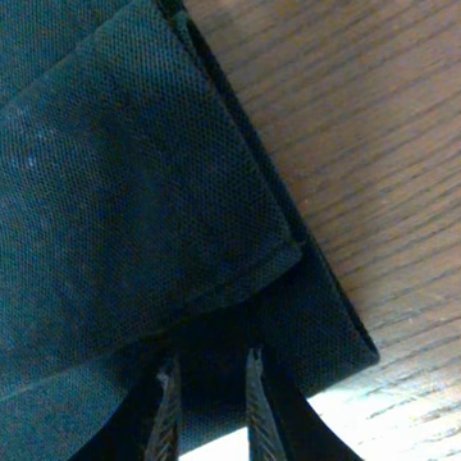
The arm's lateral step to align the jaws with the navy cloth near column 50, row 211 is 1.5in to the left.
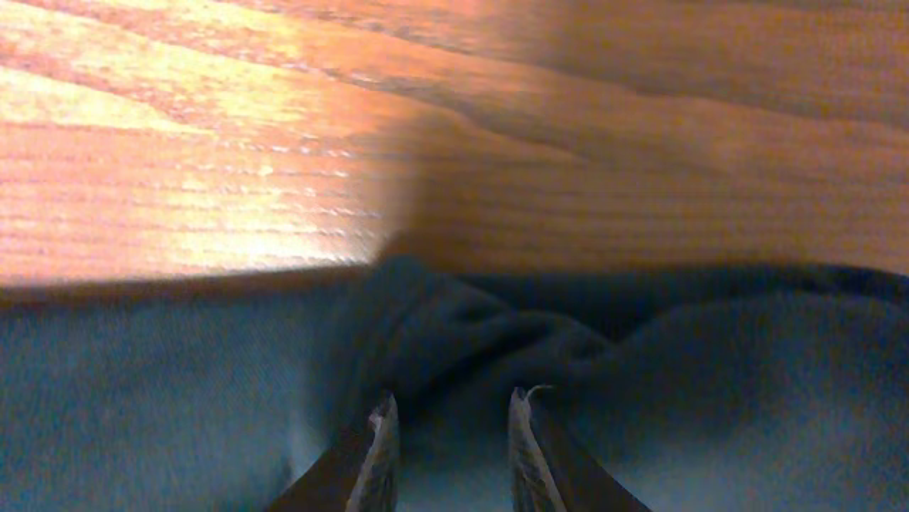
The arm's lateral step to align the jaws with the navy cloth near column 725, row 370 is 3.2in to the right.
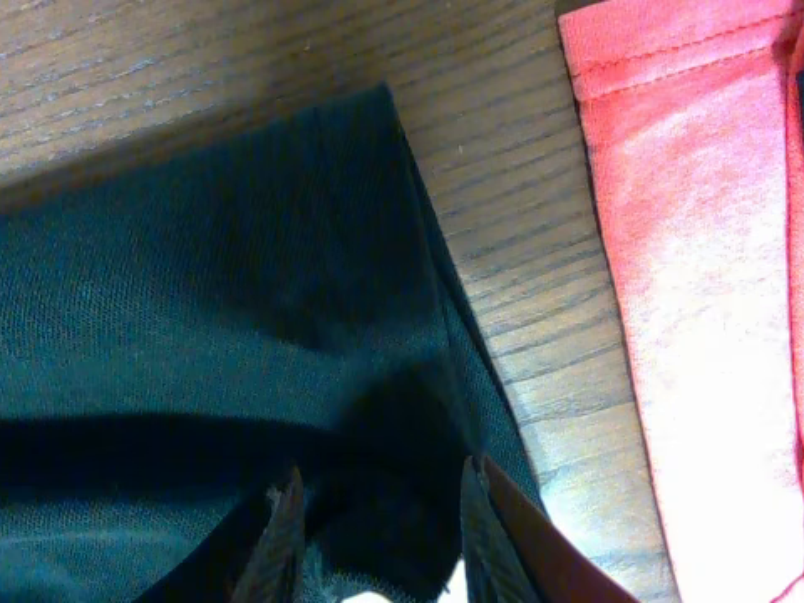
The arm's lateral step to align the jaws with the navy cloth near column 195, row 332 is 1.6in to the left.
